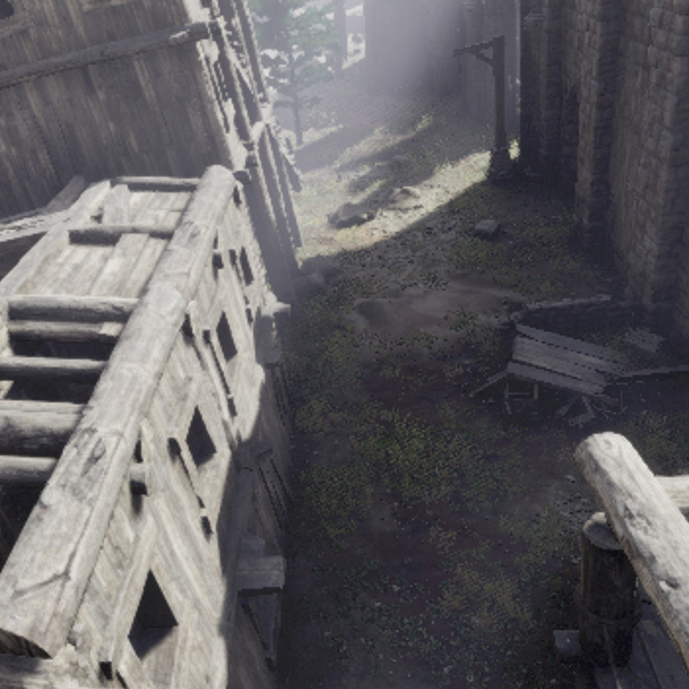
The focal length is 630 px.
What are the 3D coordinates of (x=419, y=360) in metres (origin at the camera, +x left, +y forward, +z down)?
(-1.64, 15.39, 0.35)

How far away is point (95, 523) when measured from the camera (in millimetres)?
4319

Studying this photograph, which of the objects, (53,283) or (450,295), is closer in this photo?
(53,283)

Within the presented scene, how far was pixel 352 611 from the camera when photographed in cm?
976

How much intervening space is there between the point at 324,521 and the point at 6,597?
312 inches

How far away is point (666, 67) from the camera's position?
496 inches

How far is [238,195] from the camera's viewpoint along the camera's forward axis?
1094 centimetres

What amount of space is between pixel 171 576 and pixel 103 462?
5.46 feet

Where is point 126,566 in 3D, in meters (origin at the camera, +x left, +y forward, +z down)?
(1.76, 4.84, 1.78)

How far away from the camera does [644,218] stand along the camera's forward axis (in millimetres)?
14515

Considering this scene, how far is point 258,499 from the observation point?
9.10 m

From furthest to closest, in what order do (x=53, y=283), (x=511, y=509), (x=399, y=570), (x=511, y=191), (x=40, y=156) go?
(x=511, y=191)
(x=40, y=156)
(x=511, y=509)
(x=399, y=570)
(x=53, y=283)

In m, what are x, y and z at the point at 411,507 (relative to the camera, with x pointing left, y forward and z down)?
(-1.06, 11.31, 2.81)

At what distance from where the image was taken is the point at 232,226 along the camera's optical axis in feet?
34.4

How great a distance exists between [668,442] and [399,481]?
16.1 feet

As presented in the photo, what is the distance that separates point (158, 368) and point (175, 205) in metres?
5.12

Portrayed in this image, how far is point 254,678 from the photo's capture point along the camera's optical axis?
7.70 metres

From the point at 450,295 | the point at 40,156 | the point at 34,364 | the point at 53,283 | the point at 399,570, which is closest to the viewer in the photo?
the point at 34,364

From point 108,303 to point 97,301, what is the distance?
156mm

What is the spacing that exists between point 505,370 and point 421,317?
2926 mm

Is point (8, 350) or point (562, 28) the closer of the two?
point (8, 350)

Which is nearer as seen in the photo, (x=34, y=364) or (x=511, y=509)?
(x=34, y=364)

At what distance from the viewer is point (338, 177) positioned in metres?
26.3
